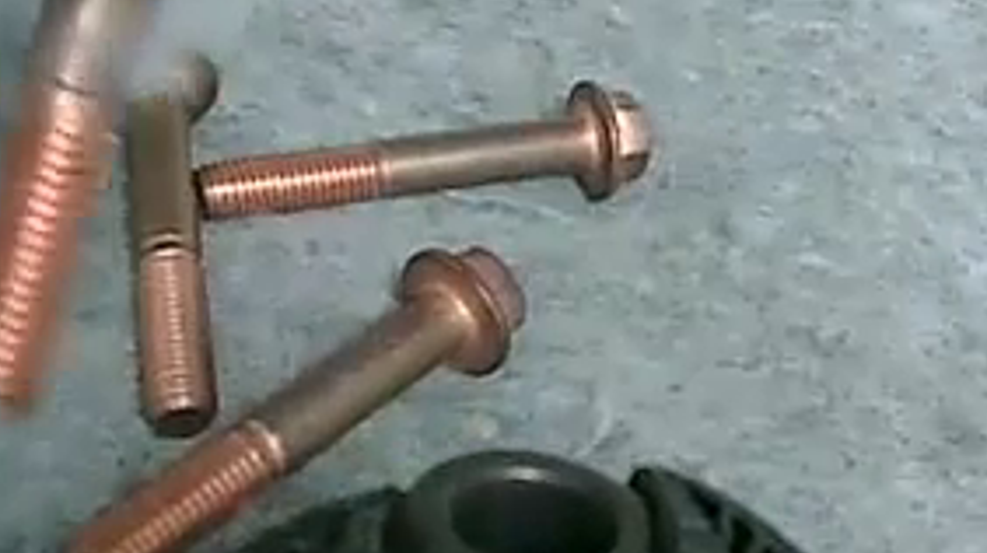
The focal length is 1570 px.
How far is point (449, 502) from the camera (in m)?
0.12
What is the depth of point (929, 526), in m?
0.23
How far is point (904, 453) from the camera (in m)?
0.24
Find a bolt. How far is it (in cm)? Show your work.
Position in the image: (463, 306)
Edge pixels: (68, 545), (512, 278)
Apparent size = sqrt((512 - 68)^2 + (545 - 278)^2) = 518 px
Physical size: about 7.1 cm
Depth = focal length * physical size / apparent size = 1570 * 7.1 / 518 = 21.5 cm
